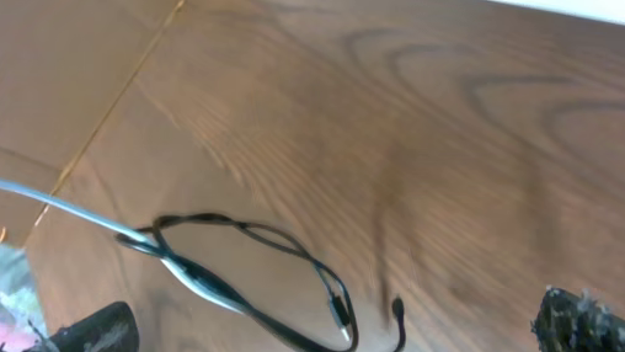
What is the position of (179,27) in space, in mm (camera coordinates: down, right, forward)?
(-316, -284, 873)

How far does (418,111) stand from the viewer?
451mm

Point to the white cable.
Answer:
(23, 191)

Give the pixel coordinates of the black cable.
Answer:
(249, 234)

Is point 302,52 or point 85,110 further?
point 85,110

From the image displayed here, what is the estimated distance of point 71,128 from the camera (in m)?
0.89

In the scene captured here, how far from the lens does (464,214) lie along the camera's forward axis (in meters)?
0.38

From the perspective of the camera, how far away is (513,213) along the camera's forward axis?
0.35 meters

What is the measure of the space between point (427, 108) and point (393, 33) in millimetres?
131

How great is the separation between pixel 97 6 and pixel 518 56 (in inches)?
31.08

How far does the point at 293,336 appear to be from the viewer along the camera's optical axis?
1.434ft

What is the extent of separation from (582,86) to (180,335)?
21.70 inches

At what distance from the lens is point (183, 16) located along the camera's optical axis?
0.88 metres

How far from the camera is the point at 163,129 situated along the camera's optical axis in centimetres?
75.7

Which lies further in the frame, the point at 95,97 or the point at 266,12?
the point at 95,97

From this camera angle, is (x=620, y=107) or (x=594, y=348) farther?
(x=620, y=107)

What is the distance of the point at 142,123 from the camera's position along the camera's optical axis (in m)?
0.81

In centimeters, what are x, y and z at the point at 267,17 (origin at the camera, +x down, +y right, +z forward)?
(-26.9, -7.6, 69.4)

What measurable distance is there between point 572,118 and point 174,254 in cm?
53.6
